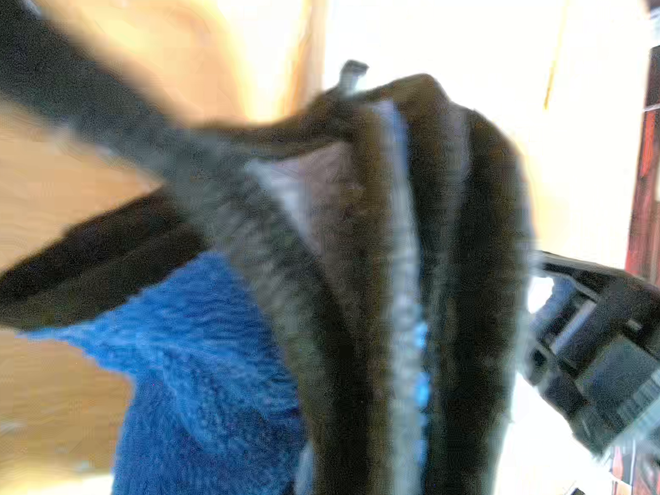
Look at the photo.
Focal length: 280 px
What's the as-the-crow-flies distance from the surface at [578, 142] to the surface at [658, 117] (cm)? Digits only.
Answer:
36.9
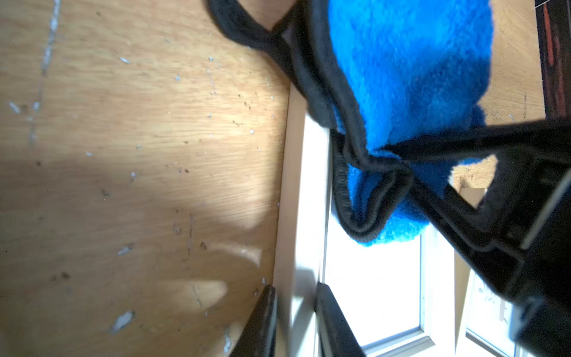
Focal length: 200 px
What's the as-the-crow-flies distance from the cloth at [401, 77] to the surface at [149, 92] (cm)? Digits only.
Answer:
10.8
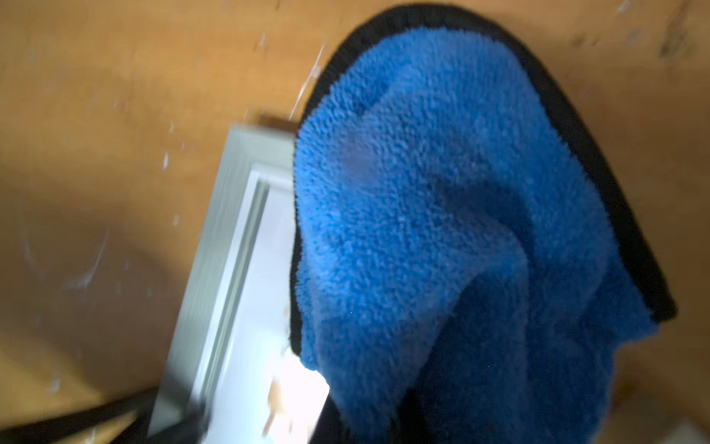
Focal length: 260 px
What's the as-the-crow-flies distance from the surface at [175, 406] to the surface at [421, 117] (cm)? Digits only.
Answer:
17.3
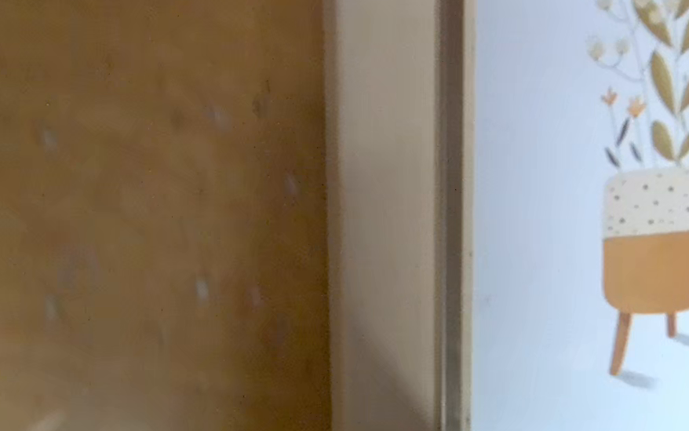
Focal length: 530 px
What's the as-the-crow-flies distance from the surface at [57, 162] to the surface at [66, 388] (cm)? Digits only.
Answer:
3.9
